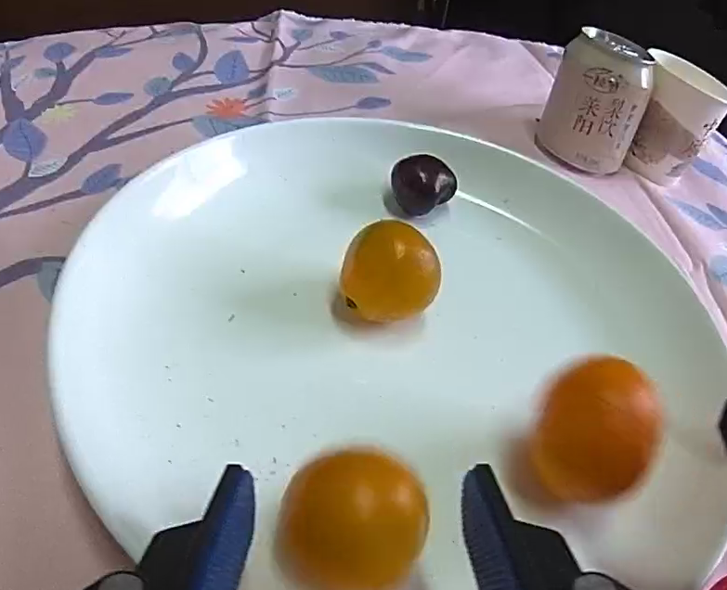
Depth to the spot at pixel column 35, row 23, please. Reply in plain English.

The camera sees the spot at pixel column 35, row 23 at a depth of 826 millimeters.

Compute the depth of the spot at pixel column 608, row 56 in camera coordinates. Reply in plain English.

The estimated depth of the spot at pixel column 608, row 56 from the camera is 314 millimeters.

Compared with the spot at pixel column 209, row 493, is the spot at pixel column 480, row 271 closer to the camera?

No

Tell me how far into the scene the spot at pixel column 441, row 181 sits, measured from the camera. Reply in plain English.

Measured from the camera, the spot at pixel column 441, row 181 is 266 millimeters away.

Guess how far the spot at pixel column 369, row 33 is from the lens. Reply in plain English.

Judging by eye, the spot at pixel column 369, row 33 is 470 millimeters from the camera.

